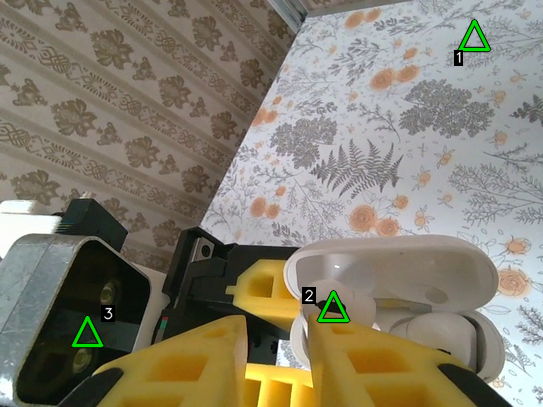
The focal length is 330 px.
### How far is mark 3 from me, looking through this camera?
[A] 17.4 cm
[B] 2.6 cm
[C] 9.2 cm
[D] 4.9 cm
[C] 9.2 cm

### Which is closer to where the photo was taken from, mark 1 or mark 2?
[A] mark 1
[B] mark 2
[B] mark 2

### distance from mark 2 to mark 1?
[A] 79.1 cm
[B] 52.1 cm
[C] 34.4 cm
[B] 52.1 cm

